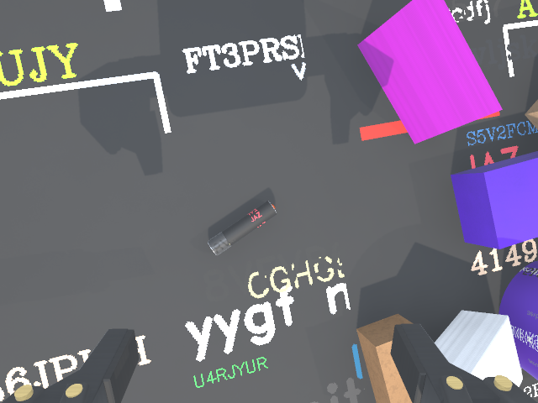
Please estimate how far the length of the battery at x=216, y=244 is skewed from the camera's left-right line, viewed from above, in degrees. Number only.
34
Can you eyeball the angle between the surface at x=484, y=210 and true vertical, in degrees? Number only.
0
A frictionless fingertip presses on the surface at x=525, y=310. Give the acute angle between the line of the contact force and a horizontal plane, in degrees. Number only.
6
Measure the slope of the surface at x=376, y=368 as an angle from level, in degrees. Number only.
90
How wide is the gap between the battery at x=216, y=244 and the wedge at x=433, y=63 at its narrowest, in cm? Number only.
10
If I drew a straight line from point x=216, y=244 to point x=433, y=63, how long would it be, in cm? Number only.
16
